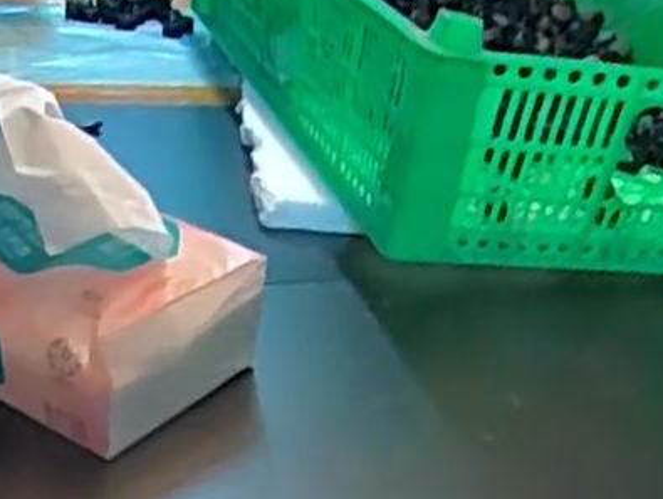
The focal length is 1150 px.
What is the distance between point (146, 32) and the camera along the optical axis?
929 millimetres

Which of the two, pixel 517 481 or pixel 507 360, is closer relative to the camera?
pixel 517 481

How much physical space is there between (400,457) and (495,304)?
0.143 metres

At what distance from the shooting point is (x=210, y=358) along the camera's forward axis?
1.425ft

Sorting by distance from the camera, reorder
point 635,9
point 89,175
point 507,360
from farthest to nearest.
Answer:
point 635,9 → point 507,360 → point 89,175

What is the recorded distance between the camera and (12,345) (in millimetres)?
402

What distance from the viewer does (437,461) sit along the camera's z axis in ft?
1.423

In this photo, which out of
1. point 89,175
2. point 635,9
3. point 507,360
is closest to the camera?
point 89,175

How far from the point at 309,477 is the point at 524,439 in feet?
0.300

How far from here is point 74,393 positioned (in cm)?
39.3

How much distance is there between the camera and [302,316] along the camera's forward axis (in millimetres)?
523

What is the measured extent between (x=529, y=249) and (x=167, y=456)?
0.241 metres

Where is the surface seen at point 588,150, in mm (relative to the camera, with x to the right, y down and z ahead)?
(118, -45, 562)

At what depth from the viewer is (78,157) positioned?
0.402 meters

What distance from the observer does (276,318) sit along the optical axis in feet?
1.712

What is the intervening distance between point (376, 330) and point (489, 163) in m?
0.096

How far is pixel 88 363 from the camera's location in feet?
1.277

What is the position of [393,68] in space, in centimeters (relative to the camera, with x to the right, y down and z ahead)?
(2.8, -8.4, 55.8)

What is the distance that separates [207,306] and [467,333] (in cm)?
14.7

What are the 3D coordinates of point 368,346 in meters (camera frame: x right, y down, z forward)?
(0.016, 0.043, 0.503)

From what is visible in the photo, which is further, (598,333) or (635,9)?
(635,9)

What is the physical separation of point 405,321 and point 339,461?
12.5 cm
